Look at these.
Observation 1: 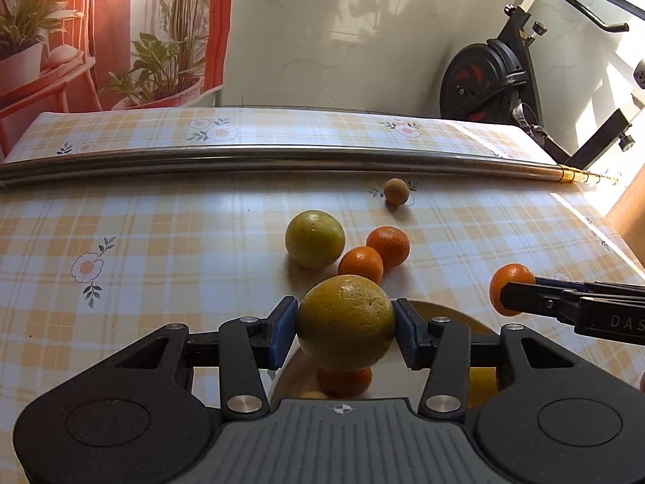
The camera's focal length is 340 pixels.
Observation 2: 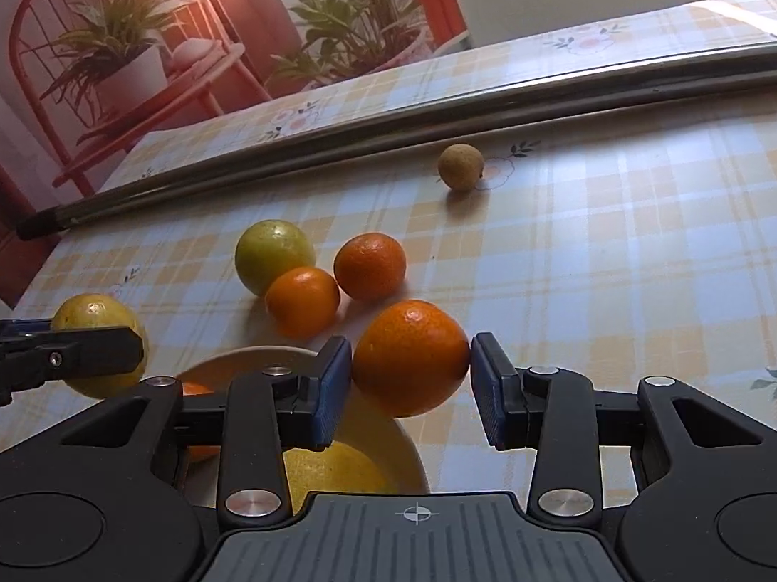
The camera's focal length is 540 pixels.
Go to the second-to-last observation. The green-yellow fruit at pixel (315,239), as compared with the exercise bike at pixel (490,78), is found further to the left in the image.
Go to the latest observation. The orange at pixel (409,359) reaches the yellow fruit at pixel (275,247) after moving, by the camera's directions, 7.4cm left, 2.2cm up and 15.8cm forward.
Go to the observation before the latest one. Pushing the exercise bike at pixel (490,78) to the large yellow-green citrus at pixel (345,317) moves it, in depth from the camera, closer
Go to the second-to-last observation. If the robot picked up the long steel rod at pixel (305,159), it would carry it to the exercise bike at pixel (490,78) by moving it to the right in the frame.
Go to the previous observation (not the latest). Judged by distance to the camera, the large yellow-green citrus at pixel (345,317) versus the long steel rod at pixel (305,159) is closer.
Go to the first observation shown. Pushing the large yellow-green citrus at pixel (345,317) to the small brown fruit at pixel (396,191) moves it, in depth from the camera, farther
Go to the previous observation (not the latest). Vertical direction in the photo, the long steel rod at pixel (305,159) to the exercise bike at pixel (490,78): up.
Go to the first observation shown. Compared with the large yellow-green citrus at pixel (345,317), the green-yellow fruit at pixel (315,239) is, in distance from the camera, farther.
